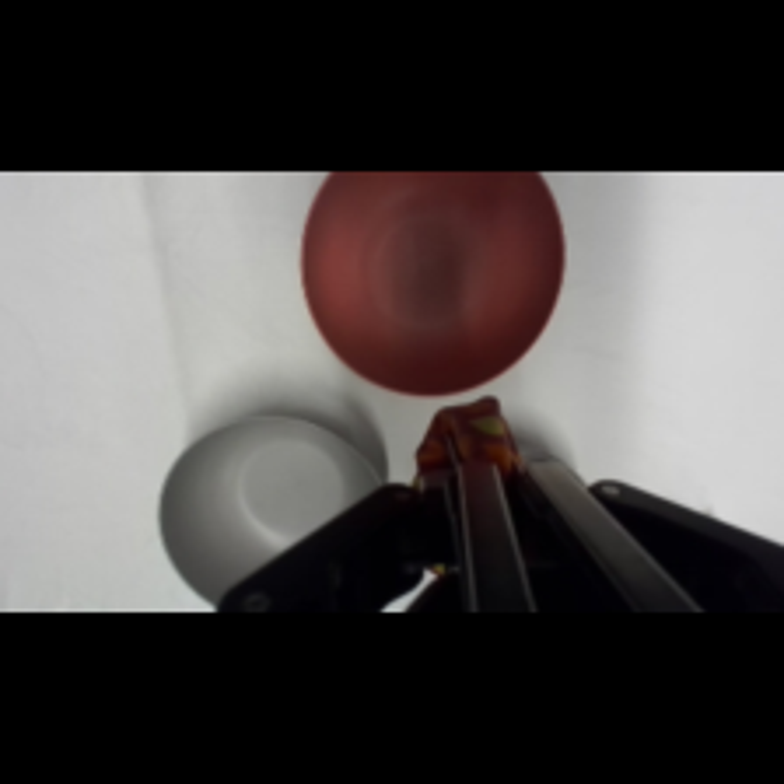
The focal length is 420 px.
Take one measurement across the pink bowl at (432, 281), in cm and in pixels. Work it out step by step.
Physical size ≈ 17.8 cm
Edge pixels: (302, 283), (561, 283)
Size in pixels = 561 − 302 = 259 px
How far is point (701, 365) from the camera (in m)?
0.361
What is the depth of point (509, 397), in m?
0.365
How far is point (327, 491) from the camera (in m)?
0.378
